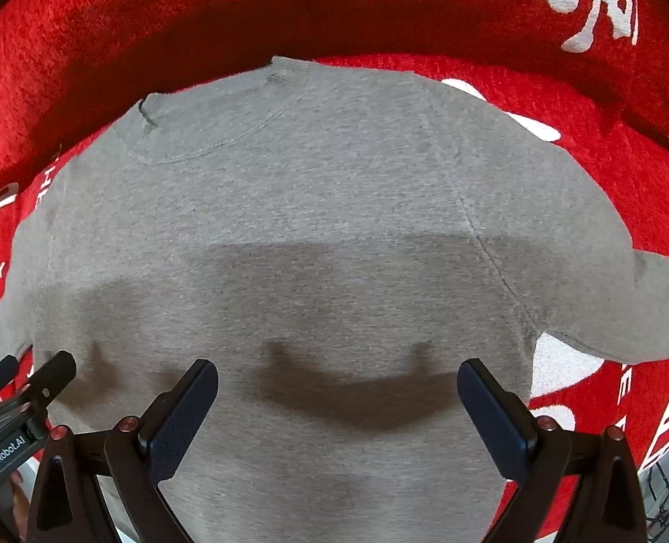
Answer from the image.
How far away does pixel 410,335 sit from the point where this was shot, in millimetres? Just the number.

163

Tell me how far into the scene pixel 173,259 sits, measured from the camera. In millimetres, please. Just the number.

173

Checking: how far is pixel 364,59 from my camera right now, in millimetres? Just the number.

208

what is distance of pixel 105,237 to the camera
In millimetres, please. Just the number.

184

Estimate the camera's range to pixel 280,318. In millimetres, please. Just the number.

166

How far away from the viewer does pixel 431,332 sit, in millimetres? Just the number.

163

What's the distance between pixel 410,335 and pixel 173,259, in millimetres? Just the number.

160

